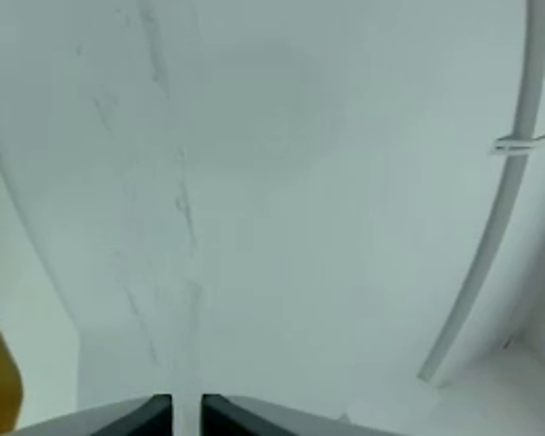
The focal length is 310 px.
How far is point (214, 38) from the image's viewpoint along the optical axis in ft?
1.456

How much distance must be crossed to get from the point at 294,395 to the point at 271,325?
0.440 meters

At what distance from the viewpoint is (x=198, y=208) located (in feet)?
1.834

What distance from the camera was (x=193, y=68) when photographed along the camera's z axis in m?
0.449

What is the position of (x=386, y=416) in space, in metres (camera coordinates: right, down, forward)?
(0.676, 1.056, 1.571)

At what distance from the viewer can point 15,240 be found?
1.262 ft

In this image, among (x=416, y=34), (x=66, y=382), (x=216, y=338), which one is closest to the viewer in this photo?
(x=66, y=382)

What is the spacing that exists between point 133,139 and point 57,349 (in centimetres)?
39.6

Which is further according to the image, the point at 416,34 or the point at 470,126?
the point at 470,126

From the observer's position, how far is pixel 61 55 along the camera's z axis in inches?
13.82

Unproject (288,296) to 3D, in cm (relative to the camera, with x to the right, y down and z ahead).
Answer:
(4.3, 19.3, 77.9)

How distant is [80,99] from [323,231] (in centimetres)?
55.1

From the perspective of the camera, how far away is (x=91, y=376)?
62.5cm

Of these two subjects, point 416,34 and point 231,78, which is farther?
point 416,34

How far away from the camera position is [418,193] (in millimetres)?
822

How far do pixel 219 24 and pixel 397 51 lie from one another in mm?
363

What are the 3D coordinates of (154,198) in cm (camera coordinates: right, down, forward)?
(-19.9, -3.7, 51.1)

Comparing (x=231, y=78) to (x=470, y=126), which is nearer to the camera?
(x=231, y=78)

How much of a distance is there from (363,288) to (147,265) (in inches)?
24.17

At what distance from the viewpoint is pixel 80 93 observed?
1.264ft

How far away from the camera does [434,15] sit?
1.991 feet

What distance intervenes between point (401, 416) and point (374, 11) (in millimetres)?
1819

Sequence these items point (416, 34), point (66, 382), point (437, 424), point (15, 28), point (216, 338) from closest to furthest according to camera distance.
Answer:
point (15, 28)
point (66, 382)
point (416, 34)
point (216, 338)
point (437, 424)
